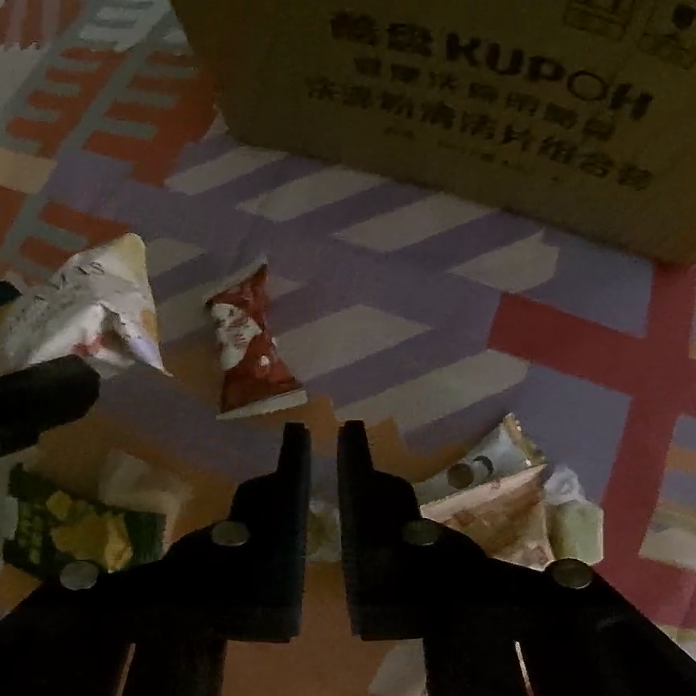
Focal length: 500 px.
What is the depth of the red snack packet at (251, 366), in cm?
19.6
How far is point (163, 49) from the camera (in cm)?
28.6
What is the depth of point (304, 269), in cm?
21.3
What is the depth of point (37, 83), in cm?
30.2
